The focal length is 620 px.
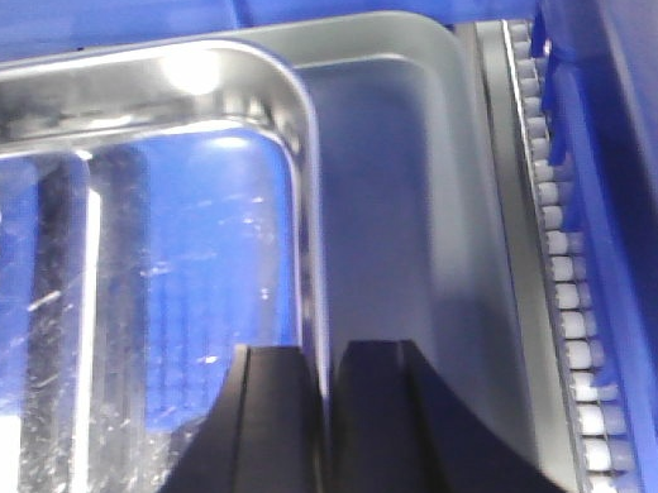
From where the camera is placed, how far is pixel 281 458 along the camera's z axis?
8.4cm

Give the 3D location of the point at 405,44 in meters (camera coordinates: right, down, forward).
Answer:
(0.031, -0.081, 0.249)

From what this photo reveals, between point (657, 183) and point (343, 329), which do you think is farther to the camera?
point (343, 329)

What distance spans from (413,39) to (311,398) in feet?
0.60

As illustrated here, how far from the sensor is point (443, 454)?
8.1 centimetres

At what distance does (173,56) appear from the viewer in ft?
0.73

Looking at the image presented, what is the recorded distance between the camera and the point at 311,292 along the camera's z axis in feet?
0.57

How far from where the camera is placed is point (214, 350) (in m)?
0.23

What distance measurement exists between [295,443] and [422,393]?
21mm

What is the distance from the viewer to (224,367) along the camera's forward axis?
0.23 m

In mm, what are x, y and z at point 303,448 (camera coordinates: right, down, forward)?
(-4, 27, 87)

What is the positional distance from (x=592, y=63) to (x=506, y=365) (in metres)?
0.10

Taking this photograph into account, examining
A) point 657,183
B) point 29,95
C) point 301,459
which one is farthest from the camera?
point 29,95

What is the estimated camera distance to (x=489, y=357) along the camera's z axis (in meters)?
0.21

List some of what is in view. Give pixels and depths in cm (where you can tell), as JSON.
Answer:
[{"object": "roller strip", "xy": [558, 273]}, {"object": "held tray", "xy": [110, 273], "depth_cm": 23.9}, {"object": "blue bin wall", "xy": [629, 249], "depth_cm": 20.4}]

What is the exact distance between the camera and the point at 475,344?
0.21 m

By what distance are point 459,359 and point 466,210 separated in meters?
0.05

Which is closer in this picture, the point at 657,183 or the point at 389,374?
the point at 389,374
